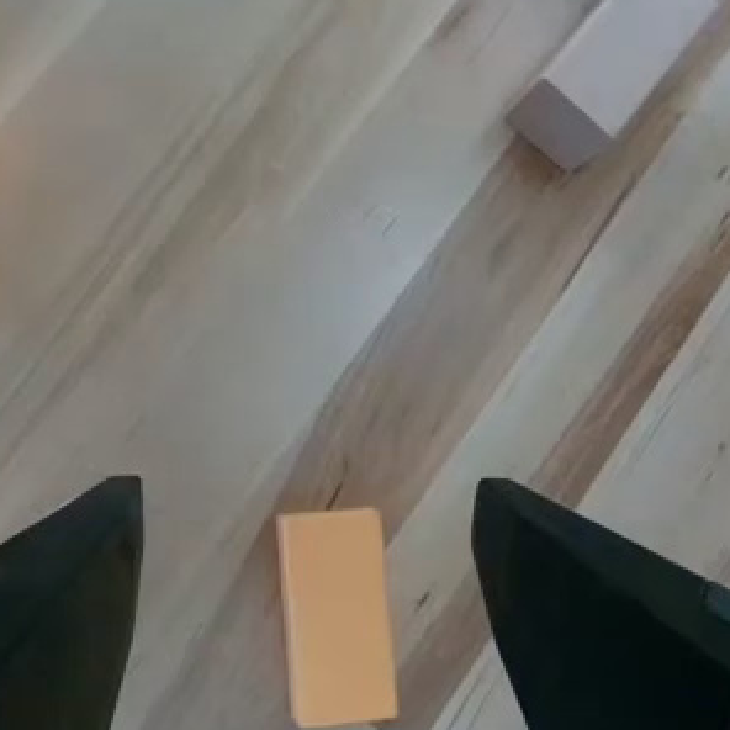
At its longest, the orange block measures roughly 6.0 cm.
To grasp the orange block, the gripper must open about 3.0 cm.
